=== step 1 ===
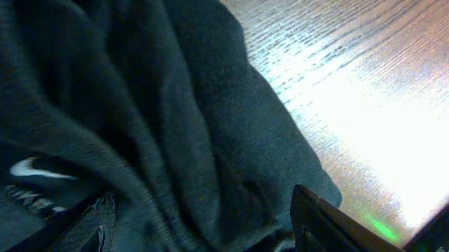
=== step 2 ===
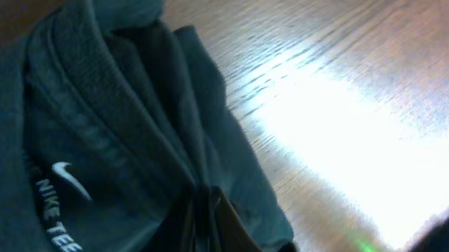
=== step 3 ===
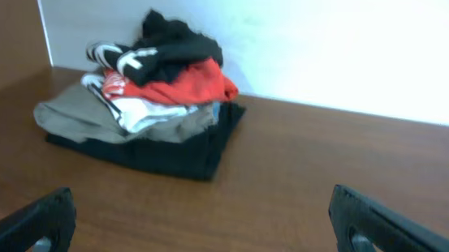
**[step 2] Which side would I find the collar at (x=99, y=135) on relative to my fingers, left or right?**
left

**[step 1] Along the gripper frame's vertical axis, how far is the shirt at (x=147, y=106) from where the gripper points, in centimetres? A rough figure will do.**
up by 2

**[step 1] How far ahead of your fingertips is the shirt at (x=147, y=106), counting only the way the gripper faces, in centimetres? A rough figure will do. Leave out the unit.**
3

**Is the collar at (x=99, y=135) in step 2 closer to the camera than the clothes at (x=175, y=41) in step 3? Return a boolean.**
True

